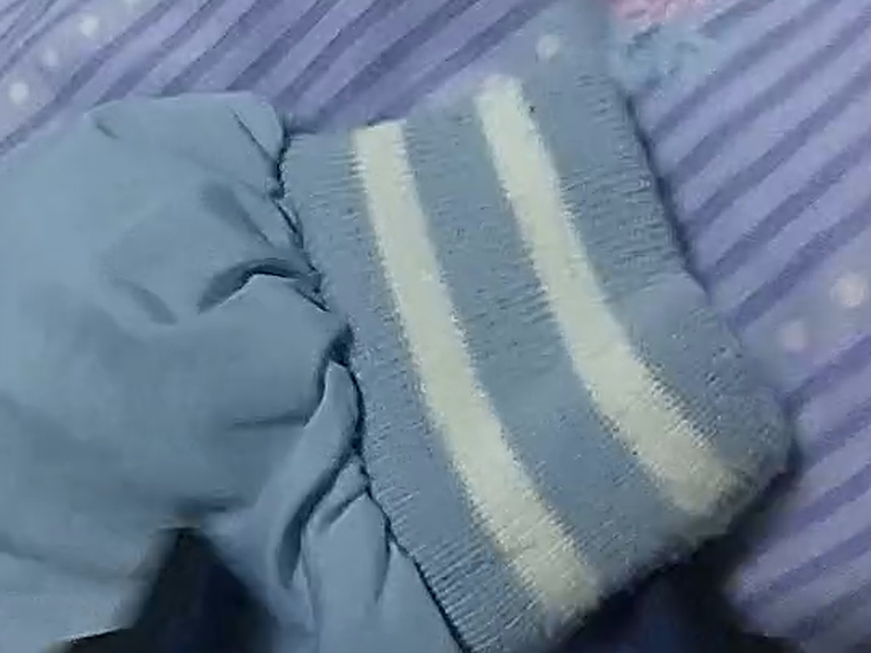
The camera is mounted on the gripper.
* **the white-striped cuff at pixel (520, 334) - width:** 4 centimetres
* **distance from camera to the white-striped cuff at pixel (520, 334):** 10 centimetres
